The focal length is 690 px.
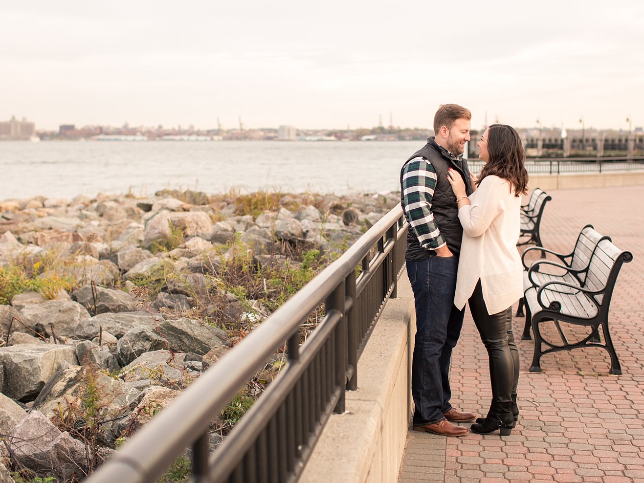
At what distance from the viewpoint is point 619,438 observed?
4657 mm

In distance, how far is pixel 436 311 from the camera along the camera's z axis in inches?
175

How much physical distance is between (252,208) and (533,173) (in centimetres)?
1672

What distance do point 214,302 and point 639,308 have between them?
16.9 feet

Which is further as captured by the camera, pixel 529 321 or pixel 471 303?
pixel 529 321

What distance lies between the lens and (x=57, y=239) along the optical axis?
593 inches

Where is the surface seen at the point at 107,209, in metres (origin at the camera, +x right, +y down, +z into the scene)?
(-6.80, -1.00, 21.81)

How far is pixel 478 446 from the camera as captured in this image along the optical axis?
4559 mm

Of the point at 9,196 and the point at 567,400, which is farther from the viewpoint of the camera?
the point at 9,196

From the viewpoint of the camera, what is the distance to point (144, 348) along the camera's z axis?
6214 mm

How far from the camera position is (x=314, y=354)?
2644 millimetres

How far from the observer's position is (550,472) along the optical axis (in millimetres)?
4153

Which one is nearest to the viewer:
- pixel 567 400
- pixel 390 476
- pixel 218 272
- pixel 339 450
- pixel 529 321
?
pixel 339 450

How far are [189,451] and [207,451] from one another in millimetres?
2554

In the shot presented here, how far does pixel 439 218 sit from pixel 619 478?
186 centimetres

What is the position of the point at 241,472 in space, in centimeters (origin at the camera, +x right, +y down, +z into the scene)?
(-22, 64, 190)

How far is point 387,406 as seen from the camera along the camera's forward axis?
3.60 m

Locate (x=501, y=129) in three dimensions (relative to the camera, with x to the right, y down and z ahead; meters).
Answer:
(1.12, -0.70, 4.30)

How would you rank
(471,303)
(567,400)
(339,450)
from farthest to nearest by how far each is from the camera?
(567,400) → (471,303) → (339,450)

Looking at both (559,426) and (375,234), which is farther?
(559,426)

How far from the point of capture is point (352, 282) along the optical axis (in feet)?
11.2

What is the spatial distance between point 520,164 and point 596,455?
6.27ft

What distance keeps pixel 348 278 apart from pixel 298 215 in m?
12.9
